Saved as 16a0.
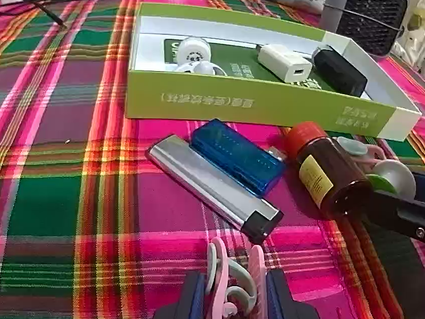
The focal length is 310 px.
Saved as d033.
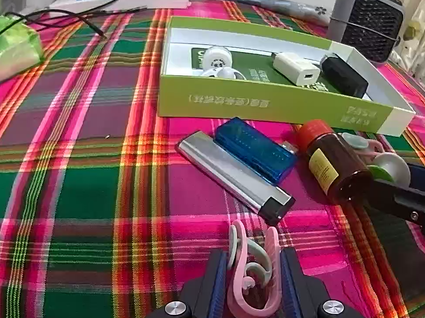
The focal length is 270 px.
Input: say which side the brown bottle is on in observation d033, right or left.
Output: right
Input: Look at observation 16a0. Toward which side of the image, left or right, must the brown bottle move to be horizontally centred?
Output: left
